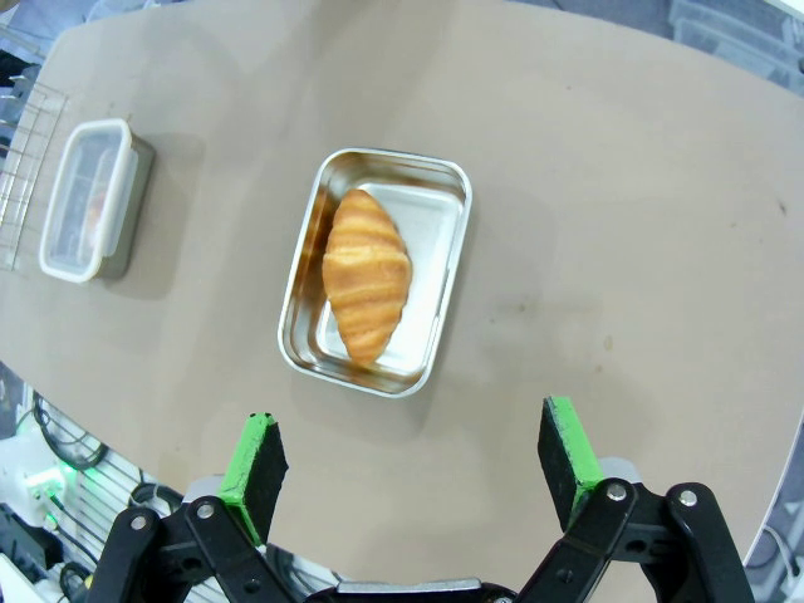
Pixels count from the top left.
Q: What's the grasp width for the bread near (367, 270)?
A: 7 cm
